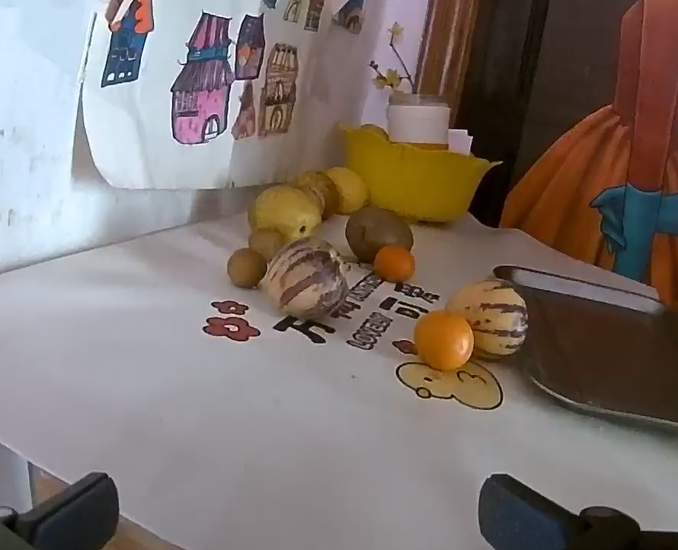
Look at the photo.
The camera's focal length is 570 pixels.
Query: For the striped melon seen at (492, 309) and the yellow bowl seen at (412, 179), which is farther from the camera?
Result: the yellow bowl
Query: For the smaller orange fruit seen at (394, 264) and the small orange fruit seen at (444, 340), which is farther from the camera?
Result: the smaller orange fruit
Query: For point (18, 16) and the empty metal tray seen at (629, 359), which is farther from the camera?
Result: the empty metal tray seen at (629, 359)
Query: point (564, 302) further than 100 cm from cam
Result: no
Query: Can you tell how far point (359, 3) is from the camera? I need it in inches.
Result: 28.2 in
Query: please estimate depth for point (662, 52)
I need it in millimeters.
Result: 864 mm
